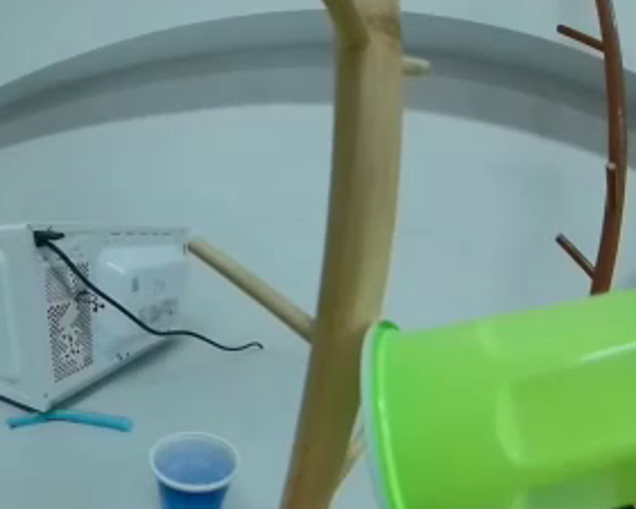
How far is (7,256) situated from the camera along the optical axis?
0.29 meters

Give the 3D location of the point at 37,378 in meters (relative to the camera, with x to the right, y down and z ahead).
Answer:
(-0.334, 0.136, 0.299)

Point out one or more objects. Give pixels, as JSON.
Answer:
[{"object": "green cup", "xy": [542, 419]}]

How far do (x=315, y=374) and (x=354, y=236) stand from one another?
47 millimetres

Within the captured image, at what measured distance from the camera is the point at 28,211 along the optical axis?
3.088ft

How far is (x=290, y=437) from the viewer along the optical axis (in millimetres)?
409

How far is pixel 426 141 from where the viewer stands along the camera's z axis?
2.821ft

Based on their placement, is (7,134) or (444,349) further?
(7,134)

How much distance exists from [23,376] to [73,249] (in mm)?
182

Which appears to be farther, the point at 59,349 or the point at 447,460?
the point at 59,349

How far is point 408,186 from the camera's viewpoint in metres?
0.86

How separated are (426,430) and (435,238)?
82.5 centimetres

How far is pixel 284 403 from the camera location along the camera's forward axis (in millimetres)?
504

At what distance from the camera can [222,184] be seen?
35.10 inches

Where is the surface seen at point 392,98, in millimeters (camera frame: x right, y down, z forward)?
(24, -47, 110)

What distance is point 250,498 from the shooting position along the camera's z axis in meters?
0.28

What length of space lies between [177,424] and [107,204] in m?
0.79

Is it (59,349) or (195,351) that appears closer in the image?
(59,349)
